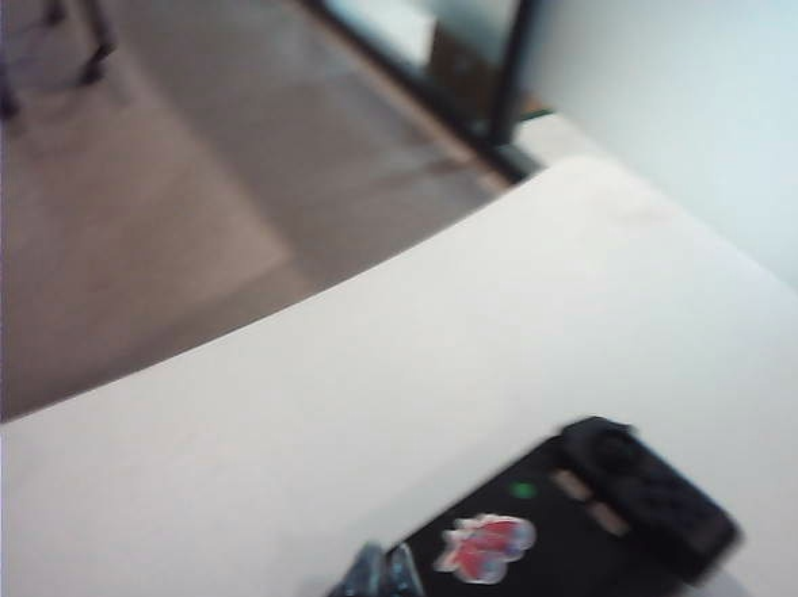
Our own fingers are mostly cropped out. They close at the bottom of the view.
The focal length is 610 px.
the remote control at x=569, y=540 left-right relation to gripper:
Right.
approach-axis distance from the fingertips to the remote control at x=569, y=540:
163 millimeters.
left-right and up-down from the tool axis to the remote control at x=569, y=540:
73 millimeters right; 174 millimeters down.
